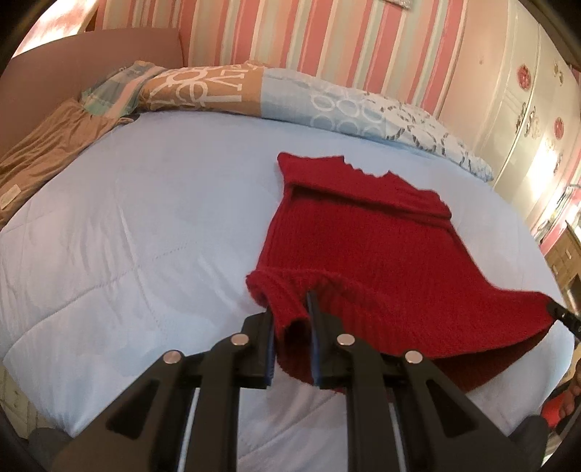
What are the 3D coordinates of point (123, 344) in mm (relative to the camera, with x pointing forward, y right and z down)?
(169, -179, 112)

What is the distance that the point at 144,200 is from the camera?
327 mm

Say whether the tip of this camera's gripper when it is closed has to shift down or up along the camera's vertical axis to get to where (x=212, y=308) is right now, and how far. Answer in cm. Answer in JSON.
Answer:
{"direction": "down", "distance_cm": 4.1}

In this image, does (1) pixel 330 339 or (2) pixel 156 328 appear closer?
(1) pixel 330 339

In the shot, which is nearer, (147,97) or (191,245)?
(191,245)

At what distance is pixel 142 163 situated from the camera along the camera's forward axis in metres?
0.42

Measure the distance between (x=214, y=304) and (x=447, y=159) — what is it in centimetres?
107.7

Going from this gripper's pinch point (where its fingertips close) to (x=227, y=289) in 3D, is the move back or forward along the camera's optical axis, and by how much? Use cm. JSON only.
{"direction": "forward", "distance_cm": 11.3}

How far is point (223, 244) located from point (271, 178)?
0.671ft

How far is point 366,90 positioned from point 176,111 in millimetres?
1409

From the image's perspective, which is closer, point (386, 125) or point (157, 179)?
point (157, 179)

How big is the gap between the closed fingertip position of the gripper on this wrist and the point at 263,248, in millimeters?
165

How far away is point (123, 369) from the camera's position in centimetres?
15.1

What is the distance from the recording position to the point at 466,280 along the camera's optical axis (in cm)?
29.6

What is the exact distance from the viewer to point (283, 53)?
1.25 m

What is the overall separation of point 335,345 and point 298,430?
162 mm

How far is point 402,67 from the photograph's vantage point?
1203mm

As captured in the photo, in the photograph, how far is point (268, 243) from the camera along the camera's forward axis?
291 millimetres

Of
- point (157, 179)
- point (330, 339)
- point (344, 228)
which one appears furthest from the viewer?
point (157, 179)

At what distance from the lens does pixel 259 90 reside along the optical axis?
69.5 cm

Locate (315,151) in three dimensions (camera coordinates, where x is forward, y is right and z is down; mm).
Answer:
(585, 66, -239)

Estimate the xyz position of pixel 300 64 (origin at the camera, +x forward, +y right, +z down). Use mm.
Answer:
(1307, 68, -1306)

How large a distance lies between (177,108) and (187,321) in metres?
0.94

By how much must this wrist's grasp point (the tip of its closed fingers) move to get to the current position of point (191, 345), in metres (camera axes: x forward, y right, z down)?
(0.060, -0.100, 0.072)

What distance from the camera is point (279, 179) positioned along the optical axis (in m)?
0.44

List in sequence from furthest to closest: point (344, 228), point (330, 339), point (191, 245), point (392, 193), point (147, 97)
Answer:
point (147, 97) > point (392, 193) > point (344, 228) > point (191, 245) > point (330, 339)

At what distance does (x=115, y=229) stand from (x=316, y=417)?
0.36 m
